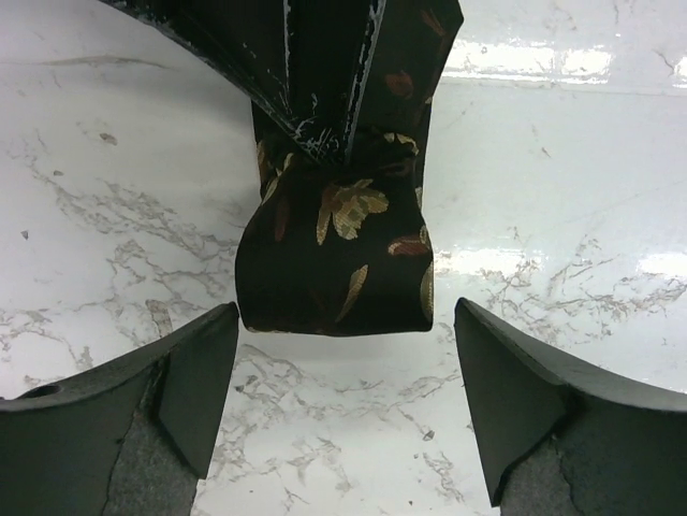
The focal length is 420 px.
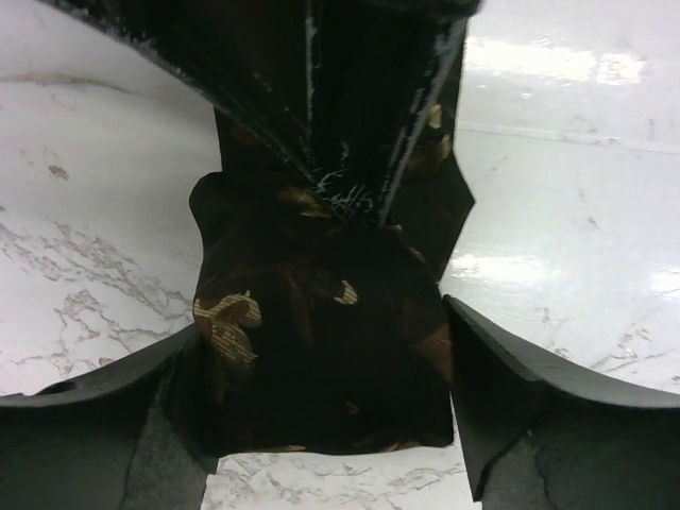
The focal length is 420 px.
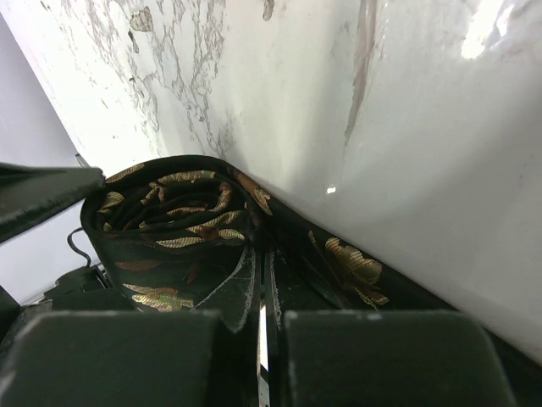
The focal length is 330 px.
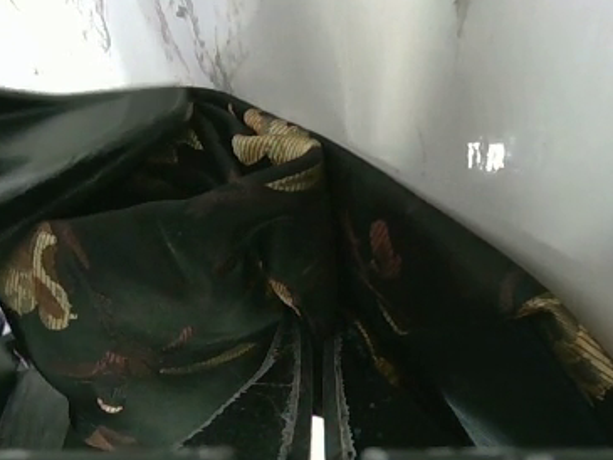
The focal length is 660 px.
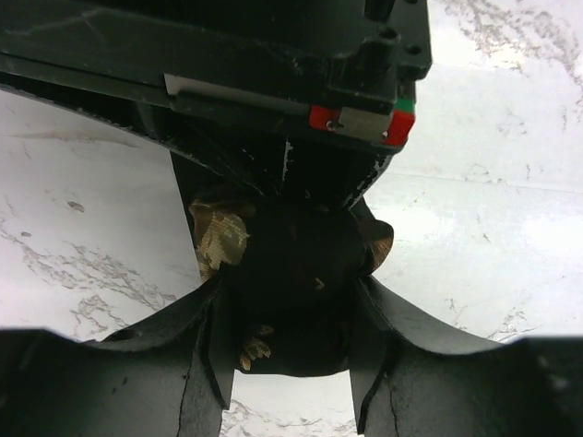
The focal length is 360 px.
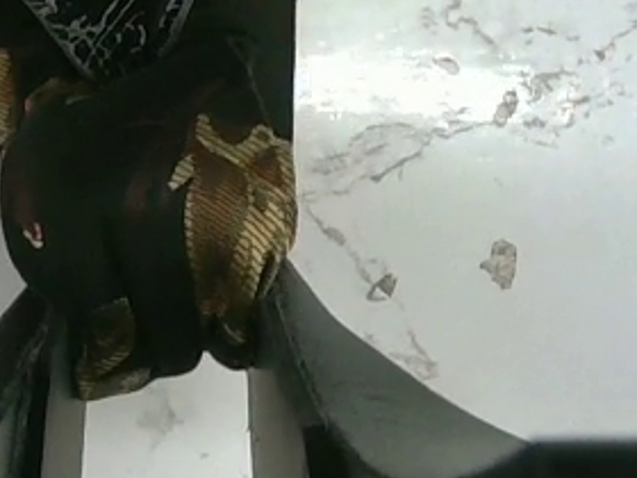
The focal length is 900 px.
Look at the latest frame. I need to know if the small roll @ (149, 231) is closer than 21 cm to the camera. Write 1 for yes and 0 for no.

1

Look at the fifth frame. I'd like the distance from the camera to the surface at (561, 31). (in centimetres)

~14.7 cm

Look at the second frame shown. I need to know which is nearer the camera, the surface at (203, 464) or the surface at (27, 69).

the surface at (203, 464)

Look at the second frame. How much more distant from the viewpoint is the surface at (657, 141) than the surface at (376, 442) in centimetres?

~3.4 cm

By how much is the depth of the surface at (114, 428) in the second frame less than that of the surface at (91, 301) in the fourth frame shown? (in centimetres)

5.9 cm

